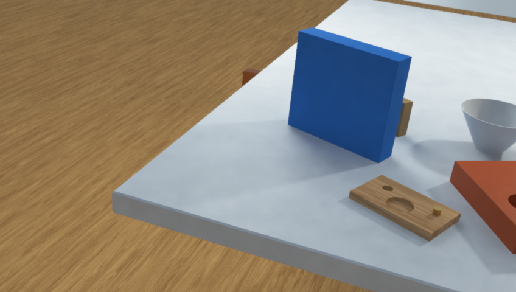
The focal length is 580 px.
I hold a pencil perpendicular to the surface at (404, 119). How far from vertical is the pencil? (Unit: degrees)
about 89°

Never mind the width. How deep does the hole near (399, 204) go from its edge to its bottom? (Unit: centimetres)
about 0.5 centimetres

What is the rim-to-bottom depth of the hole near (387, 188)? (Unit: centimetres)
about 0.5 centimetres

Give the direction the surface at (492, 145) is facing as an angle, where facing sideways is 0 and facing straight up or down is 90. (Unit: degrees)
about 30°

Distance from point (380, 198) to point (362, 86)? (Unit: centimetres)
about 16.3 centimetres

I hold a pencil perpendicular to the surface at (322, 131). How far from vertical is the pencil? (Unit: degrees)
about 90°

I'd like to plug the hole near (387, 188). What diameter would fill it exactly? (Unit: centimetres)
about 1.3 centimetres

